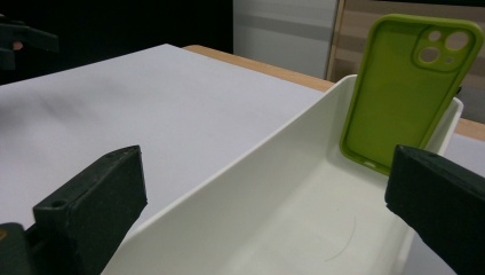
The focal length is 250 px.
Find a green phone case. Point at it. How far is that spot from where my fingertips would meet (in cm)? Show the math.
Where the fingertips would meet: pixel (261, 156), depth ≈ 11.2 cm
Green phone case: pixel (404, 93), depth ≈ 22.2 cm
Ahead = object depth − fingertip depth = 22.2 − 11.2 = 11.0 cm
Right of the fingertips ≈ 13.8 cm
Down from the fingertips ≈ -4.8 cm
Total distance = √(ahead² + right² + down²) = √(11.0² + 13.8² + (-4.8)²) = 18.3 cm
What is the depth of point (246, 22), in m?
1.69
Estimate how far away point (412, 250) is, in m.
0.20
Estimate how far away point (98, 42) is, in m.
1.06
